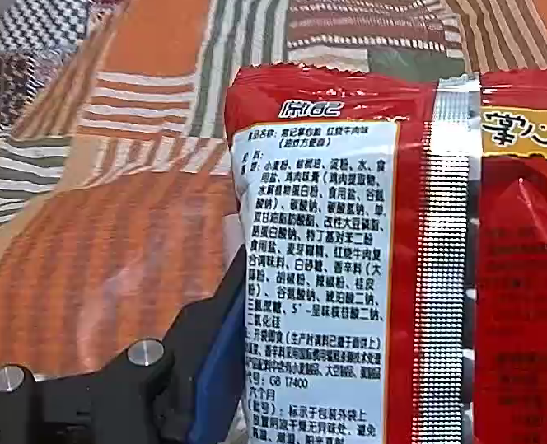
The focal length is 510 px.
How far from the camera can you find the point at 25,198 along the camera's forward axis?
0.428 meters

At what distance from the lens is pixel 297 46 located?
0.507m

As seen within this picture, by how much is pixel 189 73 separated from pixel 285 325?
0.489 metres

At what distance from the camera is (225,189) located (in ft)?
1.076

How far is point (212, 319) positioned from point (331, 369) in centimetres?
2.3

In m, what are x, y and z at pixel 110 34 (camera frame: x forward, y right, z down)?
(0.571, -0.210, -0.215)

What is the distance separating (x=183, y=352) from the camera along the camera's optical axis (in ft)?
0.287

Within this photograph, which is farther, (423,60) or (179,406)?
(423,60)

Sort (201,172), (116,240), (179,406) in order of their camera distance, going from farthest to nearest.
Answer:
(201,172), (116,240), (179,406)

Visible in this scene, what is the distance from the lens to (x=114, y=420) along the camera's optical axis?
0.234 feet

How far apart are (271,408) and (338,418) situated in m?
0.013

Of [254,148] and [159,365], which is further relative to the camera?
[254,148]

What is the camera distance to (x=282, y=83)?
0.376ft

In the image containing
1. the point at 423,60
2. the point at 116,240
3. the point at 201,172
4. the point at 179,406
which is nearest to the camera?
the point at 179,406

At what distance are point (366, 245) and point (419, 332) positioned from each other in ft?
0.061

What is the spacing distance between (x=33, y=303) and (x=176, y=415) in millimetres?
243

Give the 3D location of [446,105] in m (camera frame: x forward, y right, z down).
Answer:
(0.095, 0.034, -0.023)

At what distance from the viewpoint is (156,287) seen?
284 millimetres

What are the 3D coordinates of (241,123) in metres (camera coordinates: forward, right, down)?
(0.113, -0.007, -0.022)

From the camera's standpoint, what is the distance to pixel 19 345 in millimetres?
269

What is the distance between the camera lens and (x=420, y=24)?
0.520 m

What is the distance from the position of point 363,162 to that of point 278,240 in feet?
0.072

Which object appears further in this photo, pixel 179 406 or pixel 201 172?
pixel 201 172
